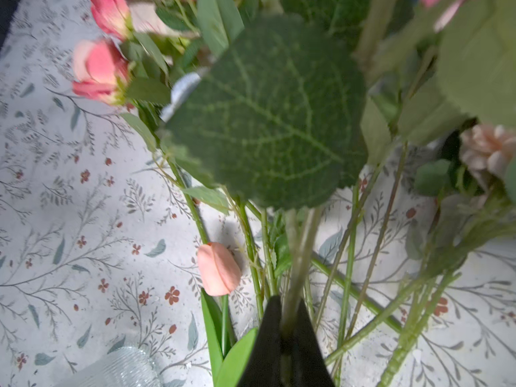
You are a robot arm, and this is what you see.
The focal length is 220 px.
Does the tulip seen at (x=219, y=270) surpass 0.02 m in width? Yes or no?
Yes
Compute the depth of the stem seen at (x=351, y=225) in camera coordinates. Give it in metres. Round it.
Around 0.18 m
